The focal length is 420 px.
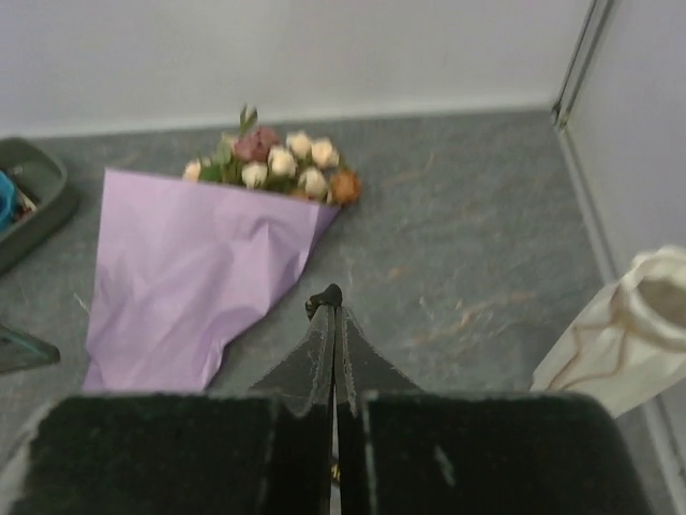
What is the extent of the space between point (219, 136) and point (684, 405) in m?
0.797

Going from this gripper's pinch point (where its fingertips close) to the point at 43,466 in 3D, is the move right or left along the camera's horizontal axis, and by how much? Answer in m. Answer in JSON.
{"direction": "left", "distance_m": 0.020}

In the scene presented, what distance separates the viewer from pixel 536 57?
687mm

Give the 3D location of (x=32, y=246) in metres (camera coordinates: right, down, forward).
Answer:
(-0.511, -0.020, 0.687)

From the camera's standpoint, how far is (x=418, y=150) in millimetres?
707

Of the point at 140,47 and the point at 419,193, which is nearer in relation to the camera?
the point at 419,193

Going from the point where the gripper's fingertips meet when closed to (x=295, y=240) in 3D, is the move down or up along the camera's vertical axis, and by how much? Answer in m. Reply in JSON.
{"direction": "up", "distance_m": 0.045}

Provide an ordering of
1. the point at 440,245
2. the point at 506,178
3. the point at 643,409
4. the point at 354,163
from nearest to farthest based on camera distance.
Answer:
the point at 643,409
the point at 440,245
the point at 506,178
the point at 354,163

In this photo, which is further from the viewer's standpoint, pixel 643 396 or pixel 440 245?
pixel 440 245

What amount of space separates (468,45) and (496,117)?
0.426 ft

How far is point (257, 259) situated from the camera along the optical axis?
54.9 cm

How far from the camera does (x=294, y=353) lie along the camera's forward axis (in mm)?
100

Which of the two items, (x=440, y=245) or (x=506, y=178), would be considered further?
(x=506, y=178)

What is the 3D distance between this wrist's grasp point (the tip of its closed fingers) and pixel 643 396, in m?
0.305

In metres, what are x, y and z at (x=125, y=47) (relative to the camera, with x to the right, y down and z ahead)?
(-0.372, -0.364, 0.716)

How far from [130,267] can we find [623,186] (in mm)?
658

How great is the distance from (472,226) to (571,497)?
0.606m

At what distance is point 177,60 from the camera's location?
731 millimetres

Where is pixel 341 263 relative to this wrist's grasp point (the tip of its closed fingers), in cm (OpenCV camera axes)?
(0.2, -1.4, 45.2)

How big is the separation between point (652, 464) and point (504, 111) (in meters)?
0.566

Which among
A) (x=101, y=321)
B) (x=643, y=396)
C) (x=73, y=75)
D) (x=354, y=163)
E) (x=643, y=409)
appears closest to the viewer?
(x=643, y=396)

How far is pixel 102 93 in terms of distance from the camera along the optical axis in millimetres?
799

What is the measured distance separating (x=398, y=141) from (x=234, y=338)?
16.88 inches

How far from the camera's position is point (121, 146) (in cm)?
82.1

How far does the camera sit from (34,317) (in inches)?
24.39

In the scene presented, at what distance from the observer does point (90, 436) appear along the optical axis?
32 mm

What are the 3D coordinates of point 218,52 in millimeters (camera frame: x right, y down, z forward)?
(-211, -354, 713)
